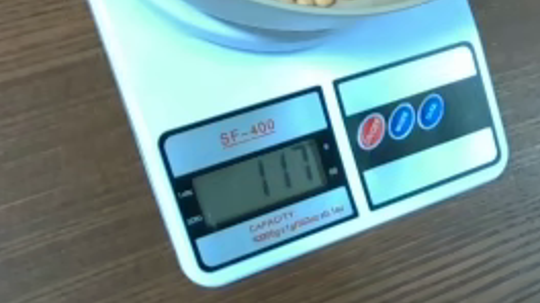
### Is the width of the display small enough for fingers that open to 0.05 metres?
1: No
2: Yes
2

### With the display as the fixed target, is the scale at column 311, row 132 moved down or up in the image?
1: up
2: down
2

